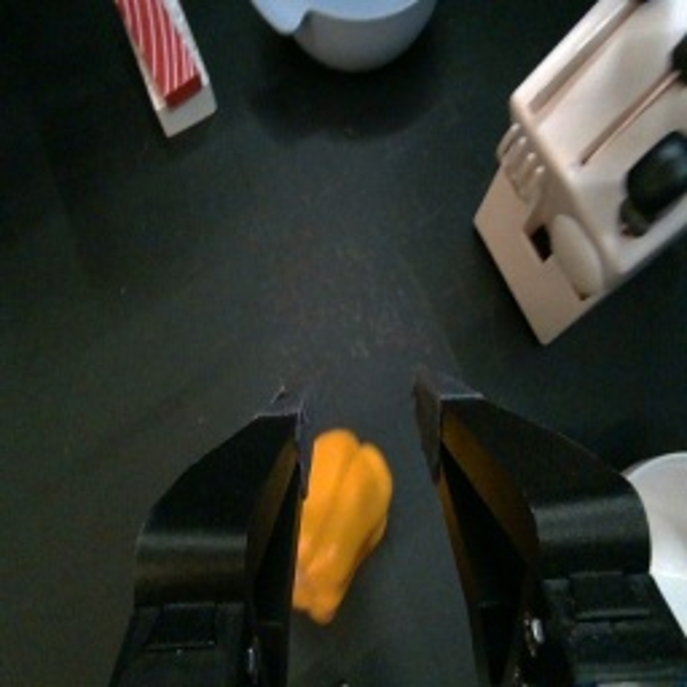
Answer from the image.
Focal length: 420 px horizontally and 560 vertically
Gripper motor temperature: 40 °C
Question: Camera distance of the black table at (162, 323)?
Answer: Roughly 23.6 centimeters

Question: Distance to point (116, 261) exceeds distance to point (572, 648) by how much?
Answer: Roughly 18.2 centimeters

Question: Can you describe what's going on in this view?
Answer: A two-fingered black gripper is open over a dark surface, with an orange, pepper-like object between its fingers. Around it are a beige plastic item with dark knob-like parts, a pale bowl with a spout, and part of a white round item at the right edge. A red-and-white striped piece lies on a light base at the top left.

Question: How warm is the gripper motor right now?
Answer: 40 °C

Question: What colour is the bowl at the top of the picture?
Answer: It is a pale bluish grey.

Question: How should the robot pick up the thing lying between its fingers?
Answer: Close gently around its sides, without squeezing hard.

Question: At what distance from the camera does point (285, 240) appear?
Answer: Roughly 25.1 centimeters

